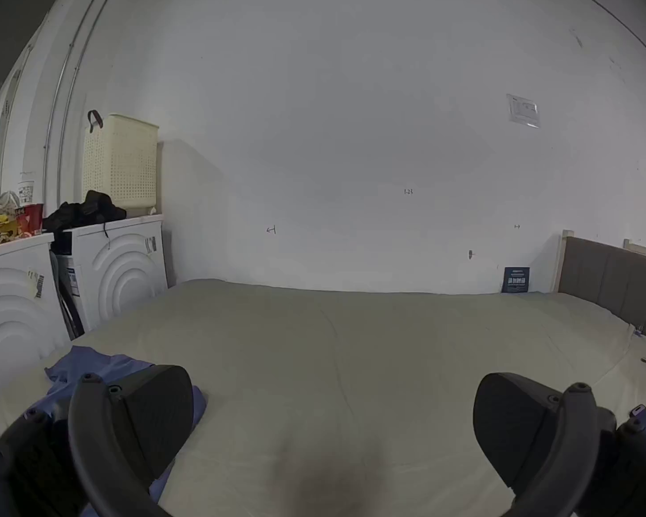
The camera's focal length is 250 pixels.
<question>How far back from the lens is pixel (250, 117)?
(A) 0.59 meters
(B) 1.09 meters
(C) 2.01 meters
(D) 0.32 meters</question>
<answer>(B) 1.09 meters</answer>
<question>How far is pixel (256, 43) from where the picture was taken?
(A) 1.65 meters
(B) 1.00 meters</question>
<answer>(B) 1.00 meters</answer>
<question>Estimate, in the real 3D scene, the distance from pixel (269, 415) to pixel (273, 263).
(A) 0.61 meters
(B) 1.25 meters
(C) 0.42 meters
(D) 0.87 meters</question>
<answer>(D) 0.87 meters</answer>
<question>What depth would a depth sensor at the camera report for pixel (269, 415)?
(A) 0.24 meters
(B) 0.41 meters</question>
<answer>(B) 0.41 meters</answer>
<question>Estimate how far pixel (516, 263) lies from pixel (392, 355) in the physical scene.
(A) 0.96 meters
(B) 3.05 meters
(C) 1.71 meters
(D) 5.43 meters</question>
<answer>(A) 0.96 meters</answer>
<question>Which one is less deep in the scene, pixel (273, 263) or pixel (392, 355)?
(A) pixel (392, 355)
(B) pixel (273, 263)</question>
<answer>(A) pixel (392, 355)</answer>
